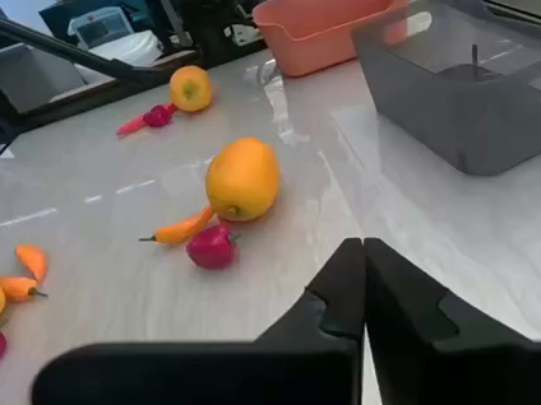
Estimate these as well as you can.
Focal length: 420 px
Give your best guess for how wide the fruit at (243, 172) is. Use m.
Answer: approximately 0.055 m
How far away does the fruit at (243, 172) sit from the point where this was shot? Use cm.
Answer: approximately 30.9 cm
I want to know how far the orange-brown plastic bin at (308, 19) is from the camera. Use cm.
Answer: approximately 62.9 cm
